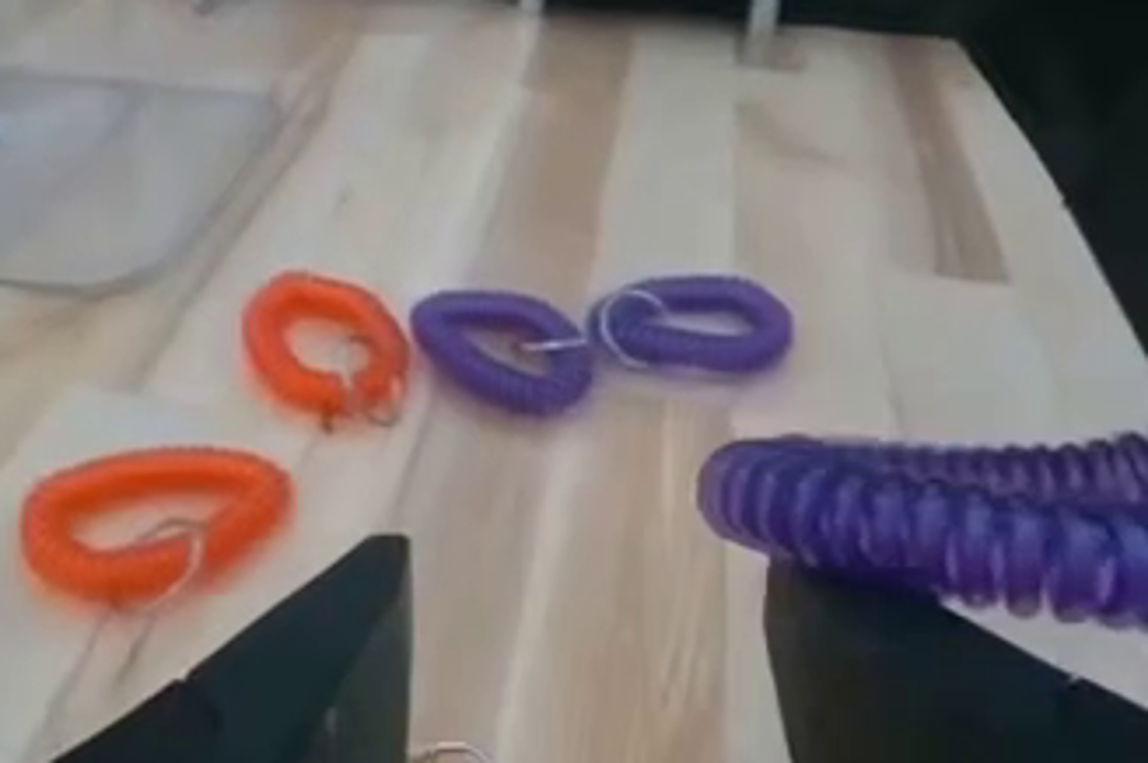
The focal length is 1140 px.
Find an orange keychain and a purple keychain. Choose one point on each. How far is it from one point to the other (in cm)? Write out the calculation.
Orange keychain: pixel (302, 295), depth ≈ 33.5 cm
Purple keychain: pixel (631, 320), depth ≈ 33.2 cm
Gap in the image plane ≈ 9.7 cm
Depth gap = 33.5 − 33.2 = 0.3 cm
Straight-line distance = √(gap in the image plane² + depth gap²) = √(9.7² + 0.3²) = 9.7 cm
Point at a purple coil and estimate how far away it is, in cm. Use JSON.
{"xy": [1111, 530], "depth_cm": 8.8}
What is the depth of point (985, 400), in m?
0.319
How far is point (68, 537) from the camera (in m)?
0.258
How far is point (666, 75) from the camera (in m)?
0.496
